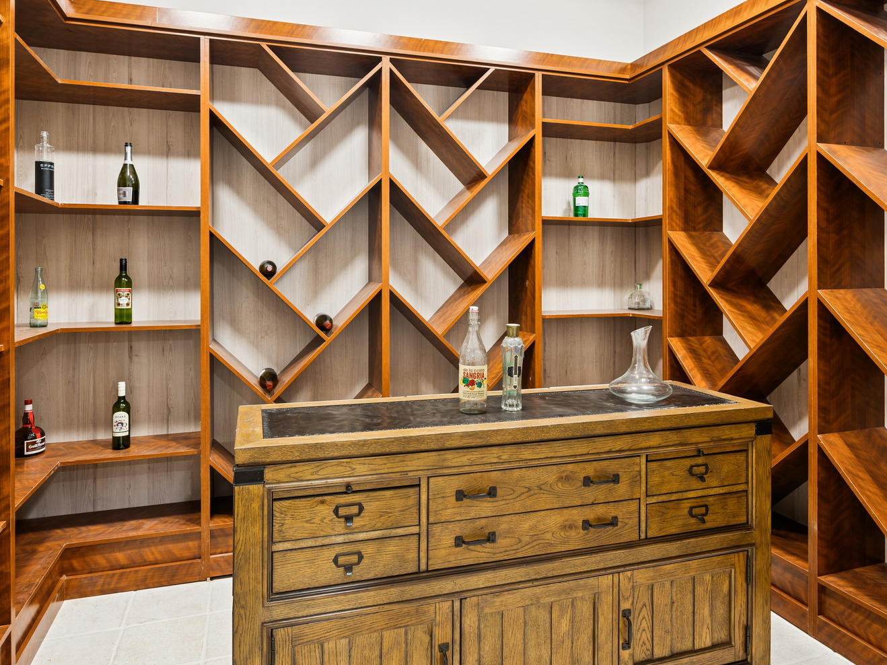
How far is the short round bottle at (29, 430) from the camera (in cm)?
238.0
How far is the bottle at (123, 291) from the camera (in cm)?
247.0
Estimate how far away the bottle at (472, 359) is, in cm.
164.0
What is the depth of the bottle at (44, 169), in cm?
238.0
